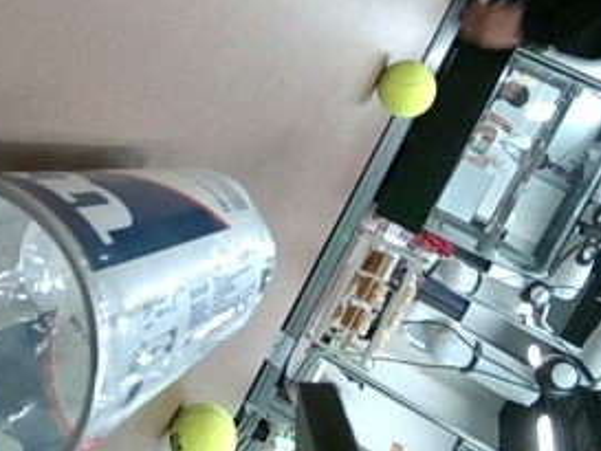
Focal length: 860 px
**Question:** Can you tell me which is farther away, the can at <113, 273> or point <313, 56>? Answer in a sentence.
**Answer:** Measured from the camera, the farther of the can at <113, 273> and point <313, 56> is point <313, 56>.

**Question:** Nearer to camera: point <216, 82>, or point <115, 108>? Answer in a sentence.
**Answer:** Point <216, 82> and point <115, 108> differ in depth, and the closer of them is point <115, 108>.

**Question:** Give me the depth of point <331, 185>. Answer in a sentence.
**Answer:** The distance from the camera to point <331, 185> comes out to 105.8 cm.

